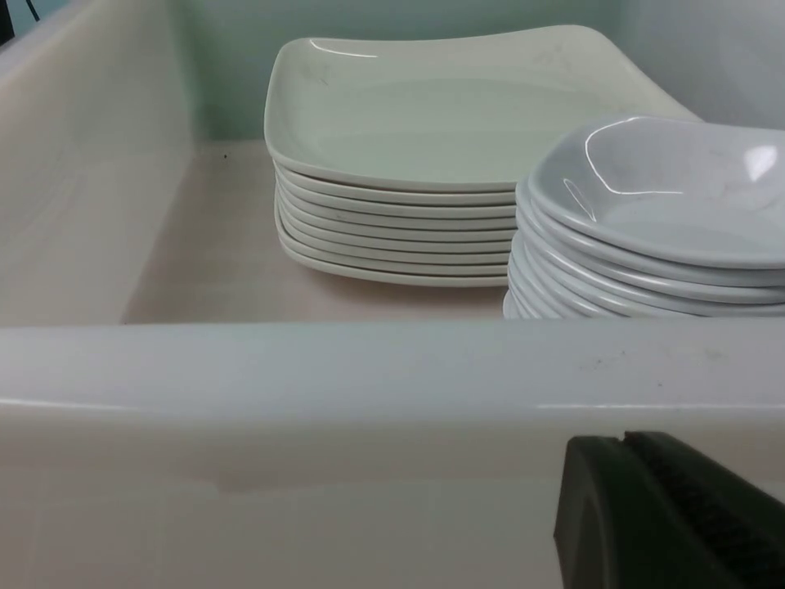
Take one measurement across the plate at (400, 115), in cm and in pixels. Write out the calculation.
True size ~ 25.1 cm
Opposite edges: (264, 122), (674, 101)
Size in pixels = sqrt((674 - 264)**2 + (122 - 101)**2) = 411 px
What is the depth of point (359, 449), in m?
0.123
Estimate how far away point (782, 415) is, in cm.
11.3
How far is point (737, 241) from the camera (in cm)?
25.7
